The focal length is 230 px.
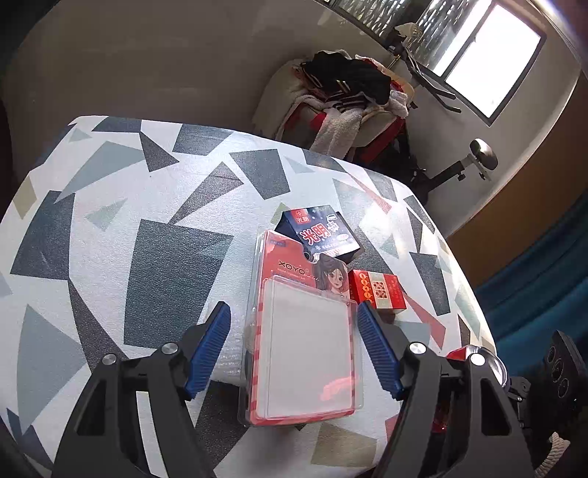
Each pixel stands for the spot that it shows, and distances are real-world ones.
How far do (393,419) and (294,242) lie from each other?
0.251 metres

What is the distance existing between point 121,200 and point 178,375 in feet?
0.870

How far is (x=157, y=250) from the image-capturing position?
21.7 centimetres

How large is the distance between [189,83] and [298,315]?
1.070 metres

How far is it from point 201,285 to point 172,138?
0.287 meters

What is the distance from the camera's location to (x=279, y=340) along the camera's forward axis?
14.3 centimetres

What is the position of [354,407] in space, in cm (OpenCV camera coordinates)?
(4.9, 12.9, 14.1)

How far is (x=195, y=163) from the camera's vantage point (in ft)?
1.051

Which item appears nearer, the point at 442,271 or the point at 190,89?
the point at 442,271

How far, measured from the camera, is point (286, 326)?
152mm

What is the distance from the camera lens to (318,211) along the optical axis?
0.987ft

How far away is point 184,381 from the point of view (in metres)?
0.061

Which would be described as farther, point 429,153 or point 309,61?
point 429,153

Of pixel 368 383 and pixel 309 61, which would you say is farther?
pixel 309 61

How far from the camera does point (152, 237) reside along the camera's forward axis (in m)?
0.223

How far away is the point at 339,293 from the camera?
210 mm

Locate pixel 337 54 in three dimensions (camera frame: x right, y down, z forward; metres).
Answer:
(0.223, -0.949, 0.817)

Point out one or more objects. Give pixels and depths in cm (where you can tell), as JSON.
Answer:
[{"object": "dark blue carton", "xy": [320, 235], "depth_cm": 27.4}, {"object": "clear plastic blister pack", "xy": [305, 349]}]
